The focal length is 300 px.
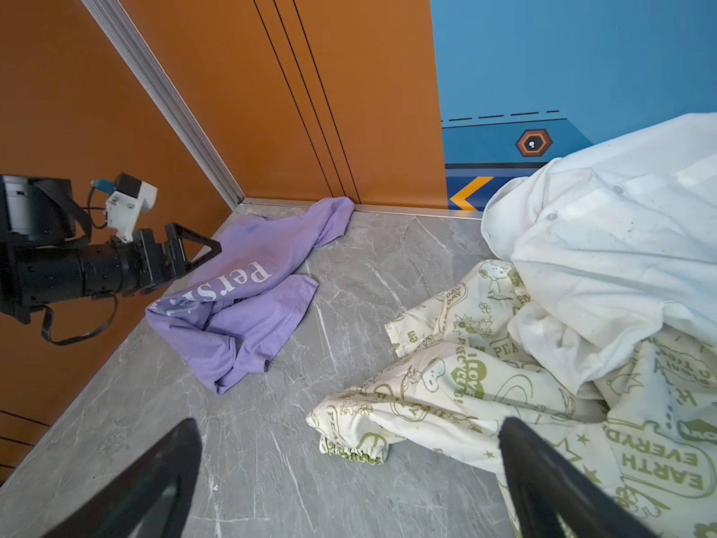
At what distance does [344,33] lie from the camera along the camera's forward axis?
445 millimetres

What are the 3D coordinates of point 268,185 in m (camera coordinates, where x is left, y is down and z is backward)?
(0.244, -0.212, -0.805)

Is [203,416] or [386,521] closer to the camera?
[386,521]

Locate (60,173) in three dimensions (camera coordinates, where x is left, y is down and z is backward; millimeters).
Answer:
(565, -171, -551)

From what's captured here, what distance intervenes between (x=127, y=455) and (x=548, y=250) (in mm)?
662

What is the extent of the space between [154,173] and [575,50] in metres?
0.812

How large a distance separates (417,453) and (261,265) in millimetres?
428

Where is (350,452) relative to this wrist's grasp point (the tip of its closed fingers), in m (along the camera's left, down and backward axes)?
(0.006, 0.153, -0.265)

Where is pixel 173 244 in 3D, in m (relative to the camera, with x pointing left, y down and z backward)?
(0.229, -0.029, -0.365)

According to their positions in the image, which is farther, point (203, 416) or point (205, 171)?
point (205, 171)

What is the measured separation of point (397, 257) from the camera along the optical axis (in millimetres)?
546

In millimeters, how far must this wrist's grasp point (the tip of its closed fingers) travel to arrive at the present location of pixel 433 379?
217

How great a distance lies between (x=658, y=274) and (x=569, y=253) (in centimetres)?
7.8

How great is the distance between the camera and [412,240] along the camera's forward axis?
0.559 metres

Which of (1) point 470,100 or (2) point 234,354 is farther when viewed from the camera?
(2) point 234,354

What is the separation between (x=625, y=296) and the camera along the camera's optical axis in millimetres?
252

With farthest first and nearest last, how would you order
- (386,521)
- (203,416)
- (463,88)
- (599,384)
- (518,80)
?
(203,416), (463,88), (518,80), (386,521), (599,384)

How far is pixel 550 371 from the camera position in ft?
0.899

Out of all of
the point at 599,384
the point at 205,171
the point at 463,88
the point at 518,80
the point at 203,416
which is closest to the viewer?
the point at 599,384

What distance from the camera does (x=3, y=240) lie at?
271mm

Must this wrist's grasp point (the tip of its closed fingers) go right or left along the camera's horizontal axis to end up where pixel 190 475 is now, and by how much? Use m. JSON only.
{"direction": "left", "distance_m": 0.046}

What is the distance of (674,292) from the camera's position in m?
0.270

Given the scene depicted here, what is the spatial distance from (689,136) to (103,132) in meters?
0.947

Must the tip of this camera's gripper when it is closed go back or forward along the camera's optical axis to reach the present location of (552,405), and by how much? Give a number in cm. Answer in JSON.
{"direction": "forward", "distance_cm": 16.1}

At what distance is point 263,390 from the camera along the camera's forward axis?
1.525ft

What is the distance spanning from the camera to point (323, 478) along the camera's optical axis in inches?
14.49

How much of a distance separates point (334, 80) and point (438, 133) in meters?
0.198
